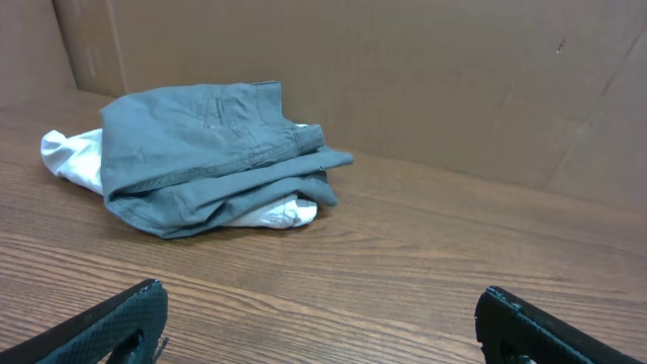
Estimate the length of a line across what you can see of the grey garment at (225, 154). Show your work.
Real span ~ 25.5 cm
Edge pixels: (101, 171), (323, 142)
Span in the image = sqrt((323 - 101)**2 + (171 - 142)**2) = 224 px
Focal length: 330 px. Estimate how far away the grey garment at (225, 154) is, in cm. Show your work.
Distance = focal length * real span / span in the image = 330 * 25.5 / 224 = 37.6 cm
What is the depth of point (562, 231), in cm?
49.4
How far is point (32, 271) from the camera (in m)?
0.276
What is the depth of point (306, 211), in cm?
37.7
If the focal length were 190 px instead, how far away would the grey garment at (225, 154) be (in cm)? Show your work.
Distance = focal length * real span / span in the image = 190 * 25.5 / 224 = 21.6 cm
